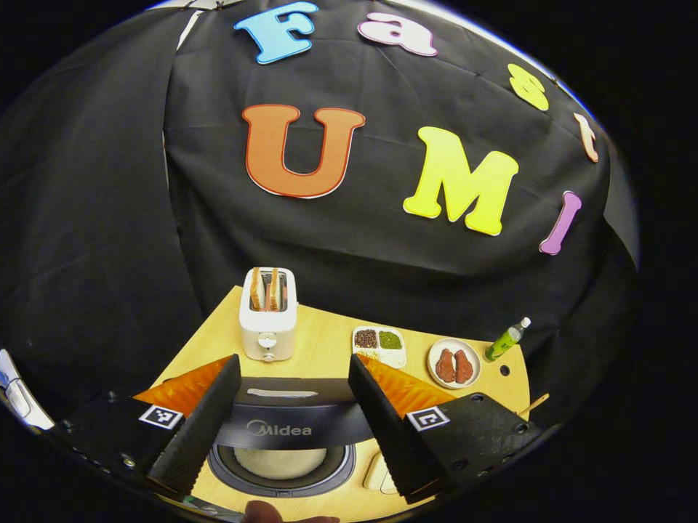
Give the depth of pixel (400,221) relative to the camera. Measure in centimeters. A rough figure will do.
The depth is 62 cm.
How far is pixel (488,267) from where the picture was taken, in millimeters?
It's 662 mm away.
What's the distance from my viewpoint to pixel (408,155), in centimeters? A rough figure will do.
Depth: 52 cm.
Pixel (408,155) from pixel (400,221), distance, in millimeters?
204 mm
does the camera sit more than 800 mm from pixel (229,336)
no
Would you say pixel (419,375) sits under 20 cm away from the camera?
no
